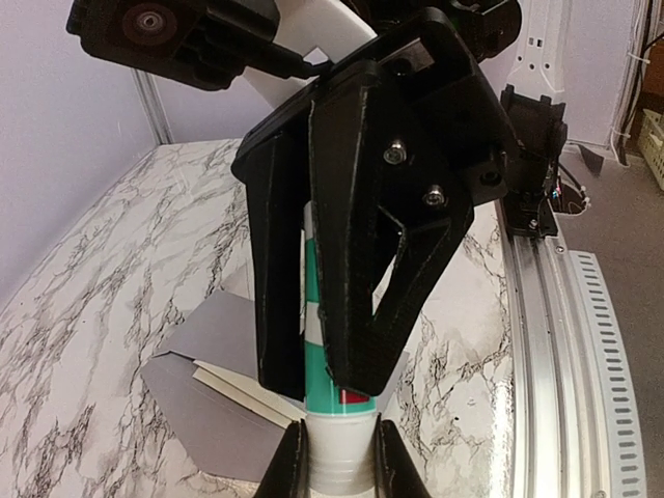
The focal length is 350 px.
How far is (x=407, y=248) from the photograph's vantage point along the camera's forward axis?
0.374 ft

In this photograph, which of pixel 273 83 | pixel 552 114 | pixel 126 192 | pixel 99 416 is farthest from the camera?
pixel 126 192

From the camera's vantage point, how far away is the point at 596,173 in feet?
1.54

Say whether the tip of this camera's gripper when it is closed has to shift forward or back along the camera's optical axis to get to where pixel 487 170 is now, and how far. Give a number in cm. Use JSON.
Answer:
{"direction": "forward", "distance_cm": 1.7}

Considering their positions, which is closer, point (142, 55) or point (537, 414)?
point (142, 55)

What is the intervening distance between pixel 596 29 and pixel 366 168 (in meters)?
0.66

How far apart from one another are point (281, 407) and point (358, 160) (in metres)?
0.23

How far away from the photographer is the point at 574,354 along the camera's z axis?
0.27 meters

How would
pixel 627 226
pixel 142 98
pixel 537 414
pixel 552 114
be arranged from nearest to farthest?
pixel 537 414
pixel 552 114
pixel 627 226
pixel 142 98

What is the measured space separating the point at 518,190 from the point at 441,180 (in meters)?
0.38

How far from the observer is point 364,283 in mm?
83

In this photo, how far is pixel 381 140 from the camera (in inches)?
3.50

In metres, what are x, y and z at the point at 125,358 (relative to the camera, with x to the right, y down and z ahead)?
(-0.227, 0.108, 0.315)

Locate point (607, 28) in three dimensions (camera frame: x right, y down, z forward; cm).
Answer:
(46.5, -39.4, 39.1)

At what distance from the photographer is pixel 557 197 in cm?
42.7

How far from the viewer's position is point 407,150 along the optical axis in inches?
3.80

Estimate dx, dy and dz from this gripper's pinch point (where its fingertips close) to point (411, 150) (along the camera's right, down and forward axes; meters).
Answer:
(0.020, -0.084, 0.005)

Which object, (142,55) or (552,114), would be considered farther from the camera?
(552,114)

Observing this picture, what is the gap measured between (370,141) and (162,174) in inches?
25.02

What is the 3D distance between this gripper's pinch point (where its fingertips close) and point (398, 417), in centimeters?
18.1

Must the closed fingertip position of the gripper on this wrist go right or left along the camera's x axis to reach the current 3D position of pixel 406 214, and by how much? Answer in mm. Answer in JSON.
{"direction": "right", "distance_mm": 21}

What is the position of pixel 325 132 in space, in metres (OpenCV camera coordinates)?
(-0.004, -0.034, 0.091)

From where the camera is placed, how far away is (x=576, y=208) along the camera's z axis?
0.41 meters

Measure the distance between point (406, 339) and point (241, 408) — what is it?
0.749 ft

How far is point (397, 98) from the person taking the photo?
95 millimetres

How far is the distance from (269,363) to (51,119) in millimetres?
703

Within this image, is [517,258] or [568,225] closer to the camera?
[517,258]
